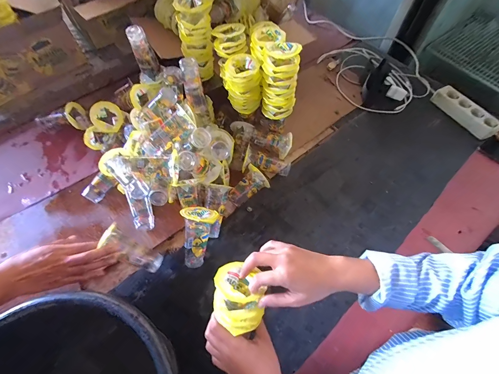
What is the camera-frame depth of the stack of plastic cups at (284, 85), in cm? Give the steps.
Opposite edges: (283, 41), (273, 120)
True size across the view ≈ 17.7 cm
Size in pixels = √((283 - 273)² + (120 - 41)²) = 80 px
Focal length ≈ 250 px
Depth = focal length × true size / size in pixels = 250 × 17.7 / 80 = 55.3 cm
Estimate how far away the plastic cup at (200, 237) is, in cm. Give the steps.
Opposite edges: (192, 206), (197, 267)
True size across the view ≈ 13.1 cm
Size in pixels = √((197 - 192)² + (267 - 206)²) = 61 px
Depth = focal length × true size / size in pixels = 250 × 13.1 / 61 = 53.7 cm
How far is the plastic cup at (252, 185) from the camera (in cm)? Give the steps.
Opposite edges: (261, 171), (236, 205)
True size across the view ≈ 10.5 cm
Size in pixels = √((261 - 236)² + (205 - 171)²) = 42 px
Depth = focal length × true size / size in pixels = 250 × 10.5 / 42 = 62.5 cm
